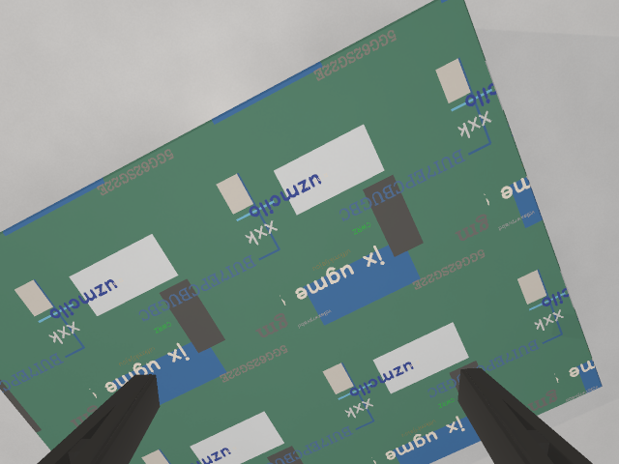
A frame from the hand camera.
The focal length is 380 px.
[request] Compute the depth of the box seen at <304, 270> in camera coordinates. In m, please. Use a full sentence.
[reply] The distance between the lens and the box seen at <304, 270> is 0.142 m.
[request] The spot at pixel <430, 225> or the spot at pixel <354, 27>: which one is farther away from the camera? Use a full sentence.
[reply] Of the spot at pixel <430, 225> and the spot at pixel <354, 27>, the one farther from the camera is the spot at pixel <354, 27>.
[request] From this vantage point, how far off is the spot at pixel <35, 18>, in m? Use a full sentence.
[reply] Along the camera's viewing axis, the spot at pixel <35, 18> is 0.156 m out.
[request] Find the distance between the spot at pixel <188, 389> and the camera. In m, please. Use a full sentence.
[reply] The camera's distance to the spot at pixel <188, 389> comes out to 0.151 m.
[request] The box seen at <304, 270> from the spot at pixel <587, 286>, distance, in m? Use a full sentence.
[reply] The direct distance between the box seen at <304, 270> and the spot at pixel <587, 286> works out to 0.157 m.
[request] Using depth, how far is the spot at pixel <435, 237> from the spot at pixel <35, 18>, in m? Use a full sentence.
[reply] The actual distance between the spot at pixel <435, 237> and the spot at pixel <35, 18> is close to 0.185 m.
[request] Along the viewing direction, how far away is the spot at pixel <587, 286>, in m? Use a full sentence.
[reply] The camera depth at the spot at pixel <587, 286> is 0.196 m.
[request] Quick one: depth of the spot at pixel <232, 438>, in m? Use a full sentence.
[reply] Seen from the camera, the spot at pixel <232, 438> lies at a depth of 0.157 m.
